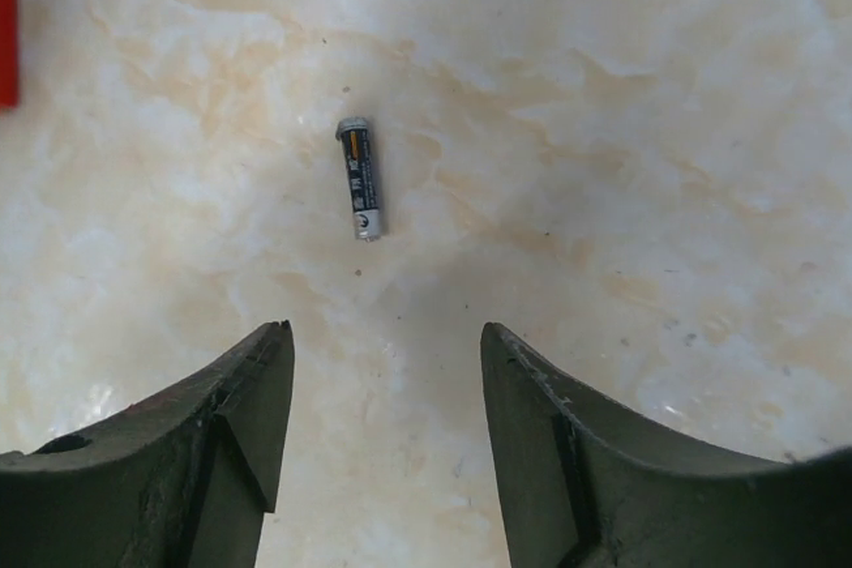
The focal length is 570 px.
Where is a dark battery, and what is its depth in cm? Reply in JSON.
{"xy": [359, 180], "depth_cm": 19.6}
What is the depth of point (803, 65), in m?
0.166
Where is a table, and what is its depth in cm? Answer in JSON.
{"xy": [654, 137], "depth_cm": 17.8}
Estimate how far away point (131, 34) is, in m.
0.230
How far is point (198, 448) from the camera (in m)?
0.078
